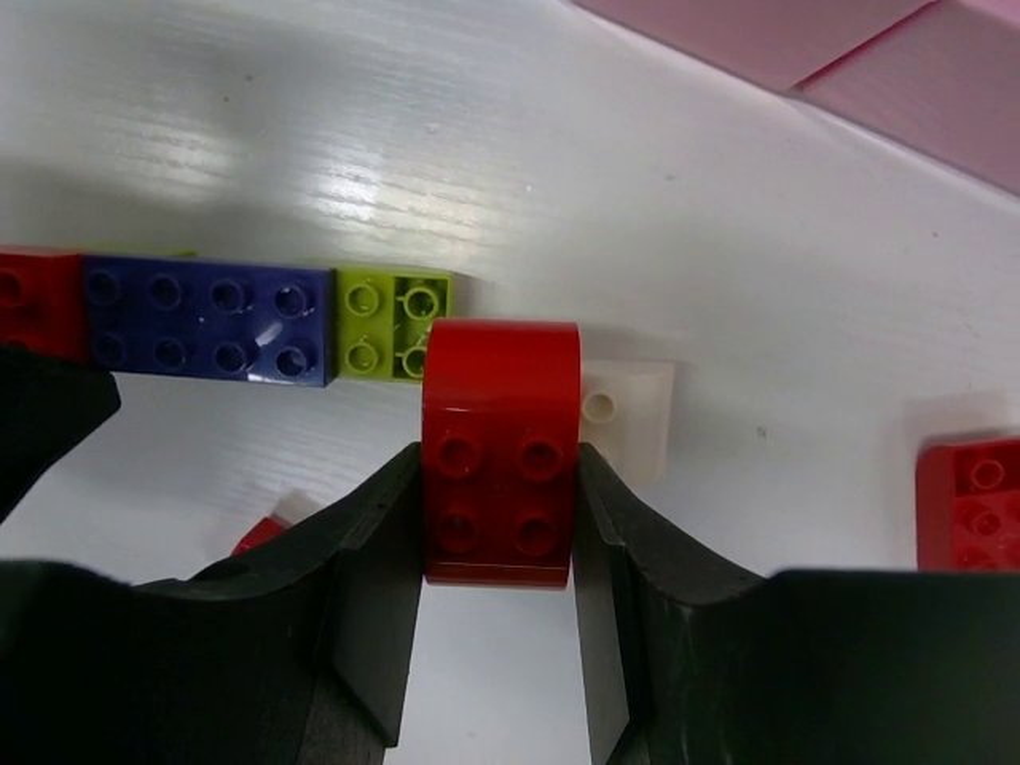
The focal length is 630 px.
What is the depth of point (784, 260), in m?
0.19
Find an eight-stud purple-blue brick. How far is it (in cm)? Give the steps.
Position in the image: (185, 317)
Opposite edges: (86, 310), (334, 328)
Apparent span = sqrt((334 - 86)^2 + (328 - 310)^2) = 249 px
Physical span ≈ 6.4 cm
Distance from the camera = focal length * physical span / apparent span = 630 * 6.4 / 249 = 16.2 cm
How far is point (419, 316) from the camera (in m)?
0.18
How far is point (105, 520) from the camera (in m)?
0.21
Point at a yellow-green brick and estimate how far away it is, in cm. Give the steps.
Position in the image: (388, 309)
Opposite edges: (389, 378), (395, 270)
Apparent span = sqrt((395 - 389)^2 + (378 - 270)^2) = 108 px
Physical span ≈ 3.1 cm
Distance from the camera = focal length * physical span / apparent span = 630 * 3.1 / 108 = 18.1 cm
